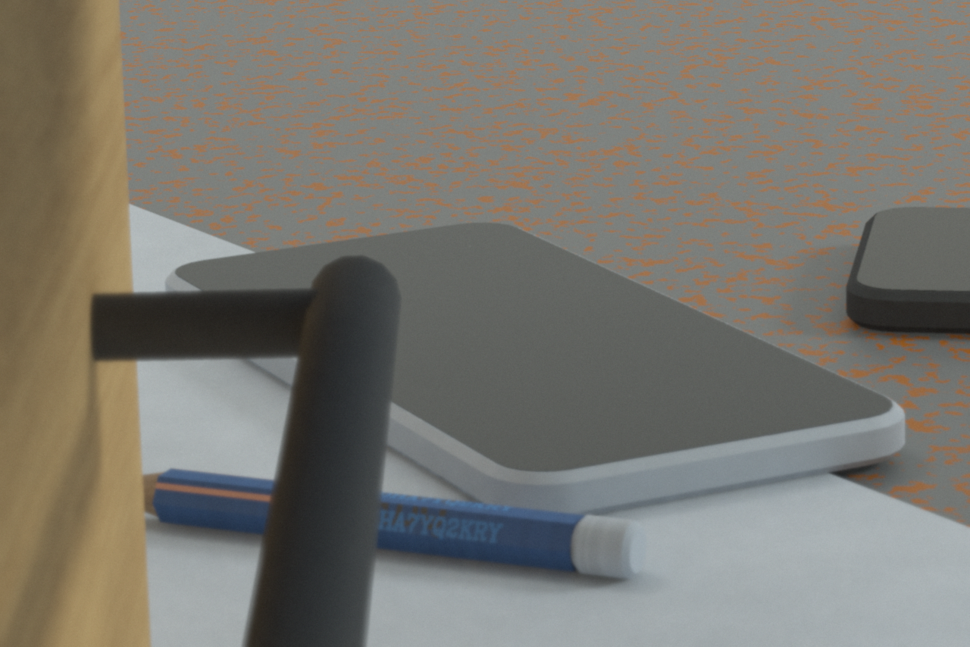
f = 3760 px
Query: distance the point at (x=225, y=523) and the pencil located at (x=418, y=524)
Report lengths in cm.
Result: 3.4
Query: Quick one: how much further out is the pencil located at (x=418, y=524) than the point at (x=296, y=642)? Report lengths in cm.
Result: 26.3
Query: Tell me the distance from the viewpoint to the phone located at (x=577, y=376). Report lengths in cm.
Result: 65.0
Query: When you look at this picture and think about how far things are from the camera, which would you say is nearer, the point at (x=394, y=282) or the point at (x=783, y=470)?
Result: point at (x=394, y=282)
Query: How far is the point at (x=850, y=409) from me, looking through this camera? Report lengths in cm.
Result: 62.8
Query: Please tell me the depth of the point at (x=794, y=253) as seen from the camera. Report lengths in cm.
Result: 76.8
